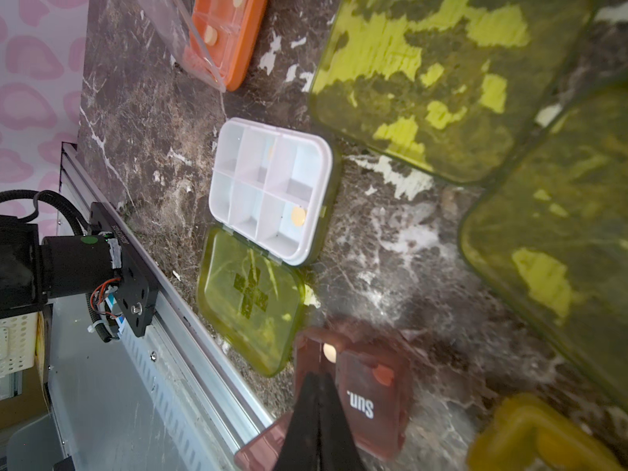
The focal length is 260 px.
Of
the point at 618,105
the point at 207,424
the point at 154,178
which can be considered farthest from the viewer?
the point at 154,178

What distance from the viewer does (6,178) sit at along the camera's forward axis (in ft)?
1.511

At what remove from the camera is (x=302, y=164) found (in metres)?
0.139

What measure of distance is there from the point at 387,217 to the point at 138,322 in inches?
11.44

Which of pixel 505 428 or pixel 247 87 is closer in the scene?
pixel 505 428

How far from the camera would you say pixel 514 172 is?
0.098 m

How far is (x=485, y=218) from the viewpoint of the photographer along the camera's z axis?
0.104 m

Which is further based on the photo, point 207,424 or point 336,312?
point 207,424

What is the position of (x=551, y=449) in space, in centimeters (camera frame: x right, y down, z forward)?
(7.0, 5.9, 7.7)

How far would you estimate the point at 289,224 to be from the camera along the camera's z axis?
15.0cm

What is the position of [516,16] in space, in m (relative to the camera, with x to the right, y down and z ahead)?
(0.074, -0.075, 0.096)

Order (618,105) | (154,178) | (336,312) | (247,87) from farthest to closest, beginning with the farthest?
1. (154,178)
2. (247,87)
3. (336,312)
4. (618,105)

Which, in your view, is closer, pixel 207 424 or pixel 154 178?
pixel 207 424

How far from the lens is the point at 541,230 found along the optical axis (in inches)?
3.71

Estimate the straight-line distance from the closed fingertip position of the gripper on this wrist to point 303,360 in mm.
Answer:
42

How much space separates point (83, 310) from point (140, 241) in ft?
0.807

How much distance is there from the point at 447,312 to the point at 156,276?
28.3 centimetres

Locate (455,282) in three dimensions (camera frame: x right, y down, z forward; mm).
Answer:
(60, 19, 112)

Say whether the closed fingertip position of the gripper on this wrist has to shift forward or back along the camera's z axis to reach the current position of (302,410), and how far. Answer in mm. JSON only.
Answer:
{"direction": "back", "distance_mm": 21}

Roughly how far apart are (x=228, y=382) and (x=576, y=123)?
0.811 feet

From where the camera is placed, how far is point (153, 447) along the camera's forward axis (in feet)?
0.947

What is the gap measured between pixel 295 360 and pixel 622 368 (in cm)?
12.3

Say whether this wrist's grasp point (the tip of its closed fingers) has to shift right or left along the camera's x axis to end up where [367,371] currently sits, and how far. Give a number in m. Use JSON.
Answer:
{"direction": "right", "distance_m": 0.022}

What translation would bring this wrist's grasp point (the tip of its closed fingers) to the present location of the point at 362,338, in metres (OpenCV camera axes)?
(0.025, 0.000, 0.044)

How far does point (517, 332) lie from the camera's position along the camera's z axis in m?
0.100

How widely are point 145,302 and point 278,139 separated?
0.235m

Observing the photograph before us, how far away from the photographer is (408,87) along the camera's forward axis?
0.120 meters
